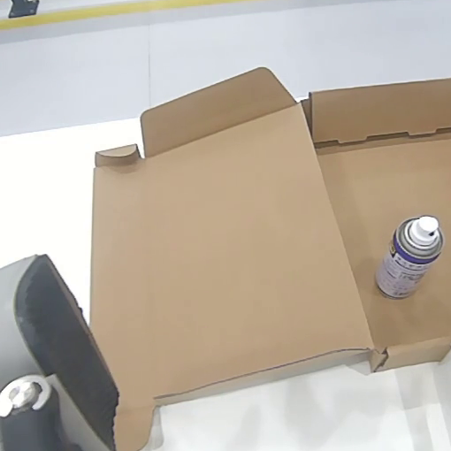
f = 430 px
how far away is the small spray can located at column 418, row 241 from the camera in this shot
Approx. 36.6 centimetres.

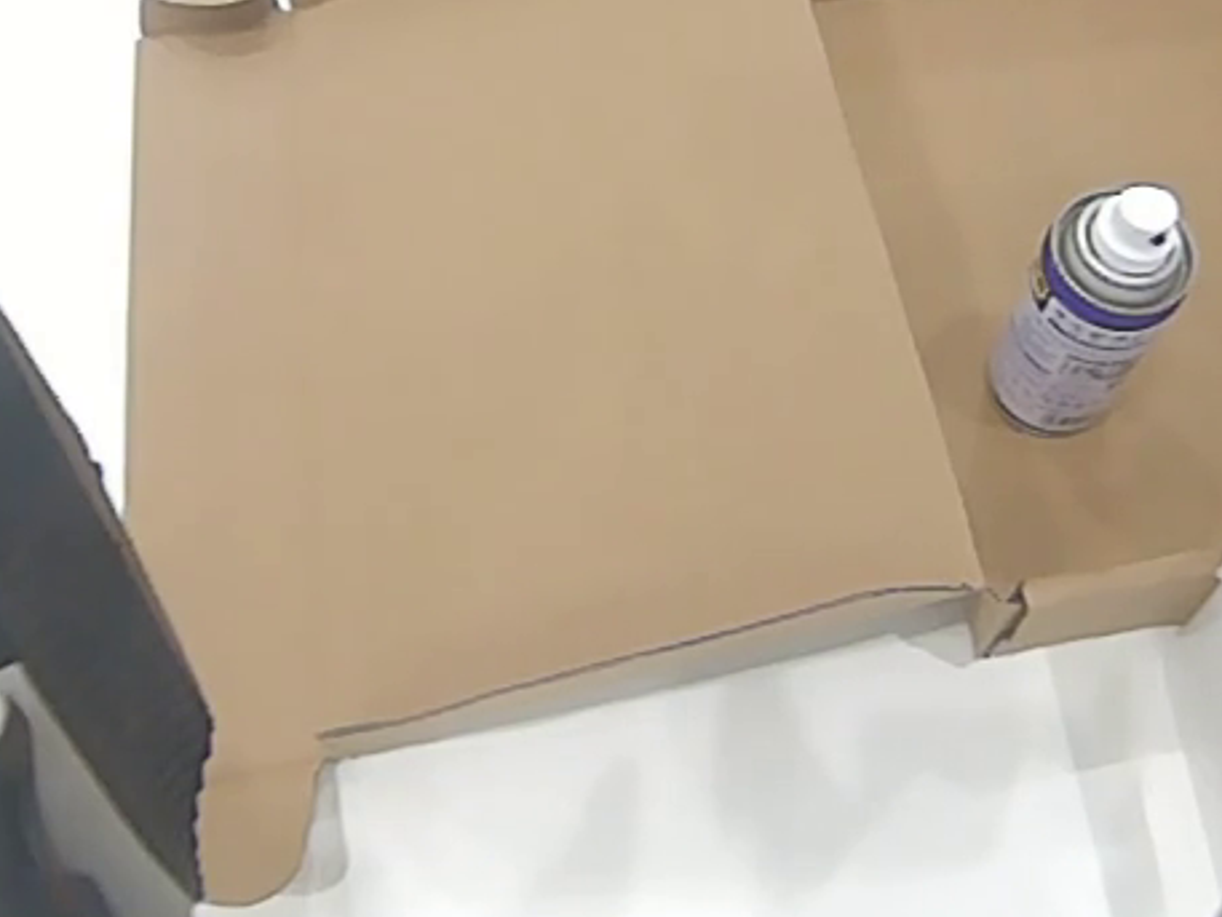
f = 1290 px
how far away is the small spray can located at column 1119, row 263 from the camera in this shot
Approx. 36.6 centimetres.

